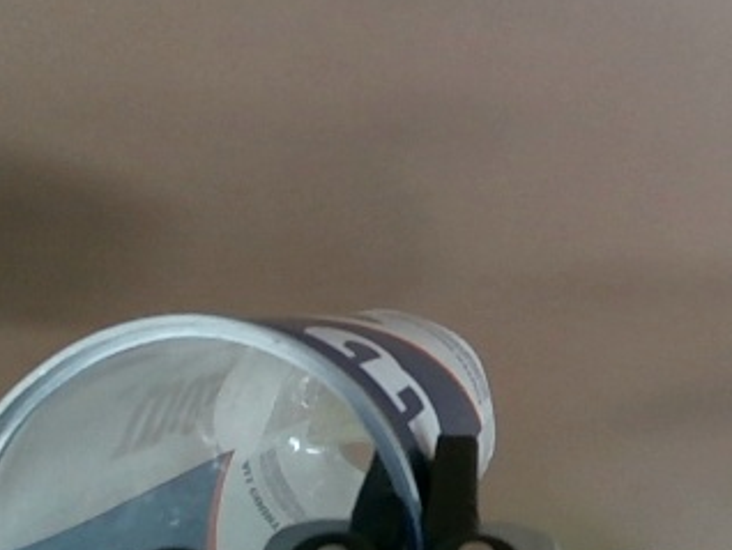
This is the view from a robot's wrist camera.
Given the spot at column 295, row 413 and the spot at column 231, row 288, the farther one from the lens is the spot at column 231, row 288.
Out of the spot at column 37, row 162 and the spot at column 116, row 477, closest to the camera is the spot at column 116, row 477.
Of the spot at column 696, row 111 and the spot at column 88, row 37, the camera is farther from the spot at column 696, row 111.
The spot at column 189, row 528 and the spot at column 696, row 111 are 468 mm apart.
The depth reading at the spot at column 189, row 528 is 221 mm.
